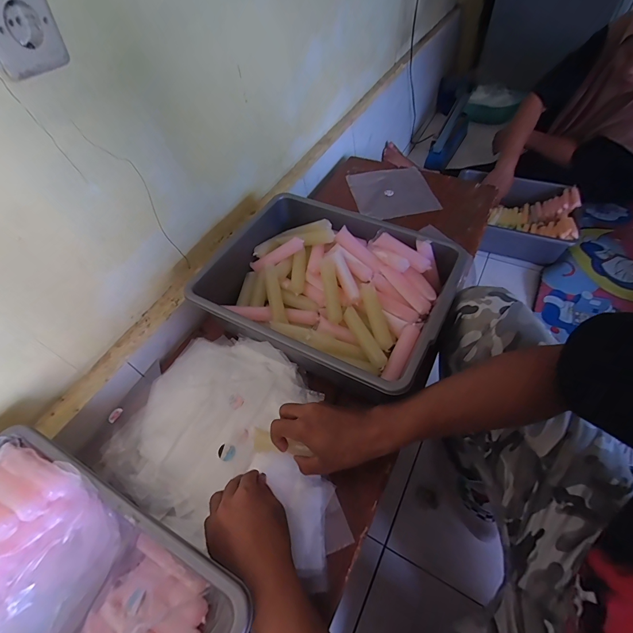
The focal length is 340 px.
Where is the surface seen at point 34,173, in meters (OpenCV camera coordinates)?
(-0.344, -0.174, 0.411)

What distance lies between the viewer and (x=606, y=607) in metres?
0.272

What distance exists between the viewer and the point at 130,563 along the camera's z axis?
41.4 cm

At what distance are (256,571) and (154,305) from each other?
1.553 feet

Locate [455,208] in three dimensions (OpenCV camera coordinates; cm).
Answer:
(33.3, -26.0, 81.0)

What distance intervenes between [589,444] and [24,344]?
757mm

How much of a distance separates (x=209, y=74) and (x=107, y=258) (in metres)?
0.381

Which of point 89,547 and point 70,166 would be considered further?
point 70,166

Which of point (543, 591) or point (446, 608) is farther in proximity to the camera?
point (446, 608)

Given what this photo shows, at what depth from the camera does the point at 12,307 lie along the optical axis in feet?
1.446

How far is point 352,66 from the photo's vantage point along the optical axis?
1042mm

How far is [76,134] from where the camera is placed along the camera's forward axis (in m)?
0.437

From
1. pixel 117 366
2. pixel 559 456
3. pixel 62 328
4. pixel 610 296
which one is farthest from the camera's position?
pixel 610 296

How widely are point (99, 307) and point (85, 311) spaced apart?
0.071 ft

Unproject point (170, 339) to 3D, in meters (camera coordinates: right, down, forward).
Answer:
(-0.273, 0.042, 0.631)

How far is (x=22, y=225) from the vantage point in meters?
0.419

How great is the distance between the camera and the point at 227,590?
31.5 cm

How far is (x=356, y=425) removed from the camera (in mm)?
422

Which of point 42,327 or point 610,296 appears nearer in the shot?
point 42,327

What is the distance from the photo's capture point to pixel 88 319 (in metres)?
0.532

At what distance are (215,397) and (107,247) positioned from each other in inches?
11.28

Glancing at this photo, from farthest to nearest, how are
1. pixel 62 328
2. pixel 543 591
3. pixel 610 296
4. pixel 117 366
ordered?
pixel 610 296 → pixel 117 366 → pixel 62 328 → pixel 543 591

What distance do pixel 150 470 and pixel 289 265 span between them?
401 mm
